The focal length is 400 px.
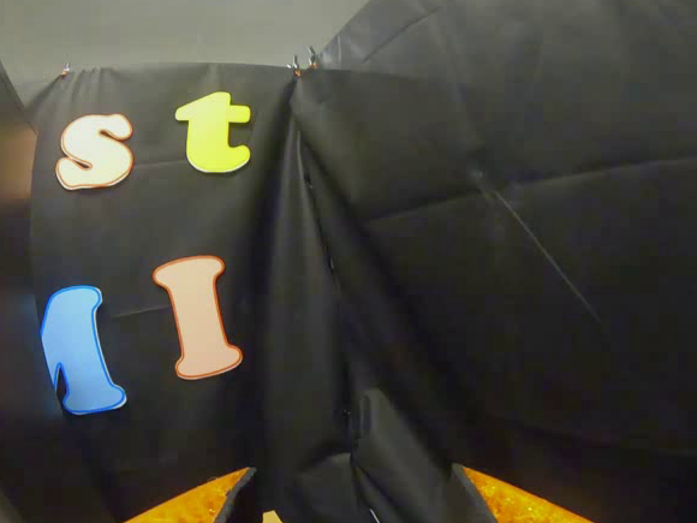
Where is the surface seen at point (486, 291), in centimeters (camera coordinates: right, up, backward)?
(18.6, -4.2, -49.1)

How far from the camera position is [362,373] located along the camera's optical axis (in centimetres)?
93.4

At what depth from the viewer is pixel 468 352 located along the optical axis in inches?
21.38

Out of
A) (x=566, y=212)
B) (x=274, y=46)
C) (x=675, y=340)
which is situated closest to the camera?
(x=675, y=340)

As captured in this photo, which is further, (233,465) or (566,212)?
(233,465)

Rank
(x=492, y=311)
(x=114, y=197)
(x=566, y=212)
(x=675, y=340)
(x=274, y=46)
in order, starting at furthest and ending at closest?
(x=274, y=46), (x=114, y=197), (x=492, y=311), (x=566, y=212), (x=675, y=340)

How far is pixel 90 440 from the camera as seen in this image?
0.60 meters

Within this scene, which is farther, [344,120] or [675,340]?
[344,120]

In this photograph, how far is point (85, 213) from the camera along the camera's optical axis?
71.0 cm

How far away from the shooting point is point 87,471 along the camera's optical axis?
421 millimetres

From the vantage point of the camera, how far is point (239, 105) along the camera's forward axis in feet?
3.33

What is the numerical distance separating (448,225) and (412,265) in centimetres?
11.8

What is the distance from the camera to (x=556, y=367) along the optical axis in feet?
1.29

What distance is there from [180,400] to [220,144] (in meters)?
0.75

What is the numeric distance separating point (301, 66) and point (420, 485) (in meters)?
1.45

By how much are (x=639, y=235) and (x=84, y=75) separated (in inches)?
47.18

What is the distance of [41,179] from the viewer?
63.6 centimetres

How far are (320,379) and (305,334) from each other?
0.14m

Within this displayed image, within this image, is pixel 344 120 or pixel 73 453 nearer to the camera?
pixel 73 453

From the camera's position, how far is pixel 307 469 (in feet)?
2.89

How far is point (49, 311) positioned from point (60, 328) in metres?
0.05

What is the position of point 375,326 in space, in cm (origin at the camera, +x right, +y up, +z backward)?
(6.3, -17.0, -86.9)

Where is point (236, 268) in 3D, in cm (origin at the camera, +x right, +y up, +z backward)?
(-28.4, -1.6, -93.7)
